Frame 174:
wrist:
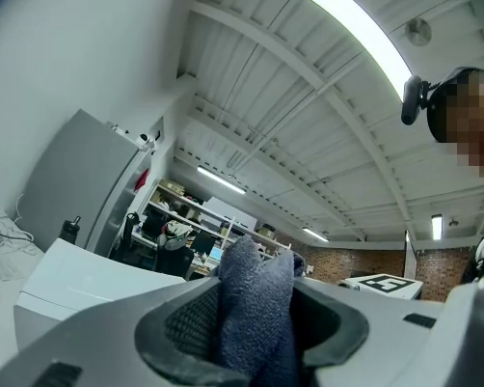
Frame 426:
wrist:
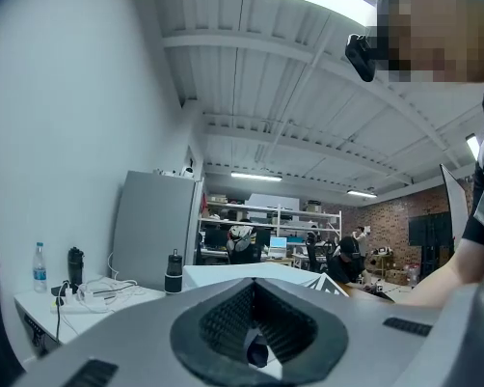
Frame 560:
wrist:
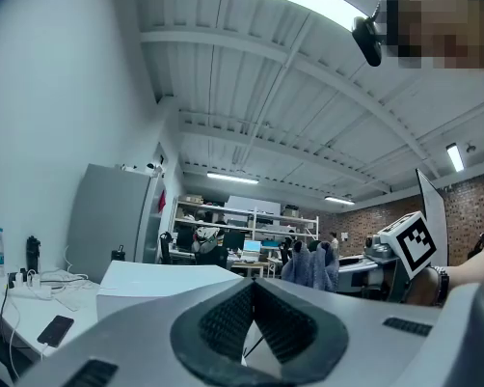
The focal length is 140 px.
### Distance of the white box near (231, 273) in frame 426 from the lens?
About 0.46 m from the camera.

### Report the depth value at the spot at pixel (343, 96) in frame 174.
Close to 1.18 m.

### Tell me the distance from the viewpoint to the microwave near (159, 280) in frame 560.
Depth: 0.35 m.

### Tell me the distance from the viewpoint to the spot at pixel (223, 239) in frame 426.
3.19 m from the camera.

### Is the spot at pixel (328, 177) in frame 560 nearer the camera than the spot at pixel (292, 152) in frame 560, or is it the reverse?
That would be the spot at pixel (292, 152) in frame 560.

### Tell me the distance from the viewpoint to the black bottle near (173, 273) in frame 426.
I'd say 0.63 m.

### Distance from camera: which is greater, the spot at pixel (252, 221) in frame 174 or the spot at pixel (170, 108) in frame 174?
Farther: the spot at pixel (252, 221) in frame 174

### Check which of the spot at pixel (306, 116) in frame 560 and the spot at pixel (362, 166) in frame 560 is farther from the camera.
The spot at pixel (362, 166) in frame 560.

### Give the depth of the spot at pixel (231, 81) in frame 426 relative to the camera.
Somewhere near 1.63 m.

